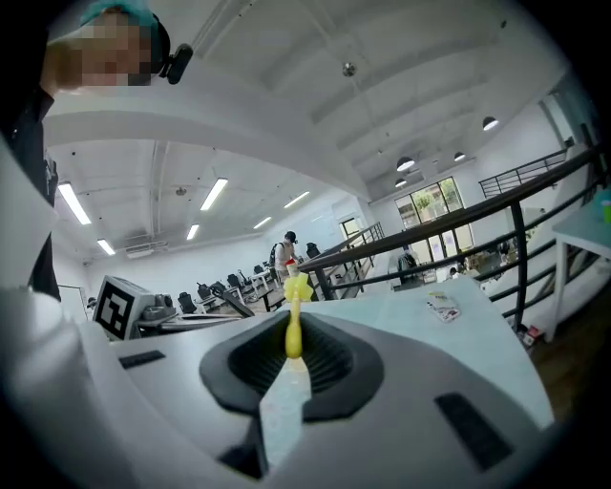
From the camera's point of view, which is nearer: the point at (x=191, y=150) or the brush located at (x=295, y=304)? The brush located at (x=295, y=304).
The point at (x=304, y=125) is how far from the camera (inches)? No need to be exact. Approximately 84in.
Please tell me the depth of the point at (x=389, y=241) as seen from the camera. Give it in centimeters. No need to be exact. Approximately 76cm.
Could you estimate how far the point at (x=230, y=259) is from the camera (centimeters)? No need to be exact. Approximately 532cm.
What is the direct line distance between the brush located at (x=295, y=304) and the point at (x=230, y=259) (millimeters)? Approximately 5842mm.
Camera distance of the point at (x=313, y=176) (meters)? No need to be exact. Approximately 2.14m.
